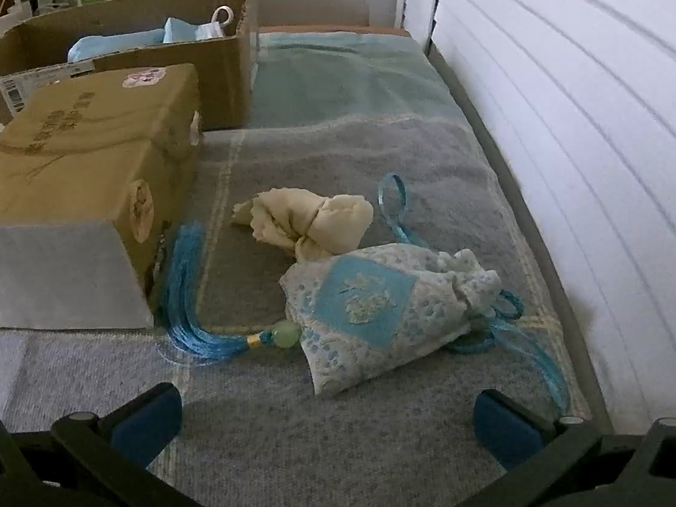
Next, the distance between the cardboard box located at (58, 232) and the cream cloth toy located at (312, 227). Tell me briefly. I get 93mm.
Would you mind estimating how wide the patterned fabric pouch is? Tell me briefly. Around 42mm across.
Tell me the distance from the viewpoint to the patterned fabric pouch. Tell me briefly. Its depth is about 151mm.
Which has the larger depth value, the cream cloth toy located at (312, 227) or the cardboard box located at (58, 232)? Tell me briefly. the cream cloth toy
